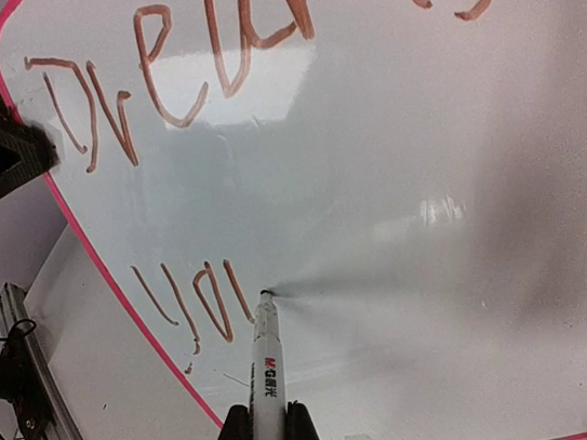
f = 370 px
1. Find the distance between the white marker pen located at (265, 371) and the spot at pixel (136, 154). Reply in plain English.
The Euclidean distance from the white marker pen located at (265, 371) to the spot at pixel (136, 154) measures 3.5 inches.
2. depth from camera for the spot at pixel (352, 36)
Reply in plain English.
From the viewpoint of this photo, the spot at pixel (352, 36) is 3.6 inches away.
3. How far is the white marker pen located at (265, 371) from where the picture was taken? Reply in plain English.
In this image, the depth of the white marker pen located at (265, 371) is roughly 4.0 inches.
4. Find which of the spot at pixel (136, 154) and the spot at pixel (242, 36) lies farther from the camera. Reply in plain English.
Measured from the camera, the farther of the spot at pixel (136, 154) and the spot at pixel (242, 36) is the spot at pixel (136, 154).
